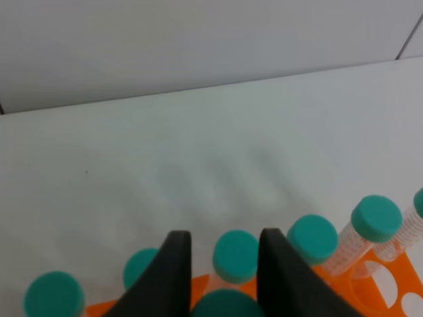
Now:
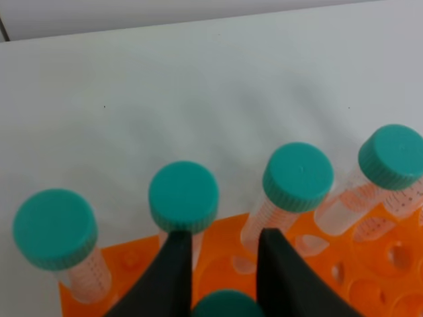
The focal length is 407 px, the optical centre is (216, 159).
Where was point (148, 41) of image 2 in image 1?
[128, 111]
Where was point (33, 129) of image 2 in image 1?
[24, 195]
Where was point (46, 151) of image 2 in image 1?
[36, 216]
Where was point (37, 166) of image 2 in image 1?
[27, 230]
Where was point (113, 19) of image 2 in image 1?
[98, 91]
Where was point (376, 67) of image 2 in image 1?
[328, 131]
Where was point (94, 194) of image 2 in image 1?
[78, 255]
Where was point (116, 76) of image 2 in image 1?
[99, 144]
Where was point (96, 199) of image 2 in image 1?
[79, 259]
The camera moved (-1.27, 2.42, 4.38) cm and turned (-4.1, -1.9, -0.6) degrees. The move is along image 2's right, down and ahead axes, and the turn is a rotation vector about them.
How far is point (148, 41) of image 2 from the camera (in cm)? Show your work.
Same point in image 1: (128, 111)
Lens distortion: small
Corrected for the turn = (128, 111) rotated by (4.1, 1.9, 0.6) degrees = (142, 81)
Parallax in y = 81 - 41 = 40 px
Pixels from centre = 81 - 159 = -78 px
Depth = (focal length * move down - pixels from centre * move ahead) / parallax = (407 * 2.42 - (-78) * 4.38) / 40 = (984.94 - (-341.64)) / 40 = 1326.58 / 40 = 33.2 cm
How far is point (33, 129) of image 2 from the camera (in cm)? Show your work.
Same point in image 1: (24, 195)
Lens distortion: small
Corrected for the turn = (24, 195) rotated by (4.1, 1.9, 0.6) degrees = (41, 164)
Parallax in y = 164 - 129 = 35 px
Pixels from centre = 164 - 159 = 5 px
Depth = (focal length * move down - pixels from centre * move ahead) / parallax = (407 * 2.42 - 5 * 4.38) / 35 = (984.94 - 21.9) / 35 = 963.04 / 35 = 27.5 cm
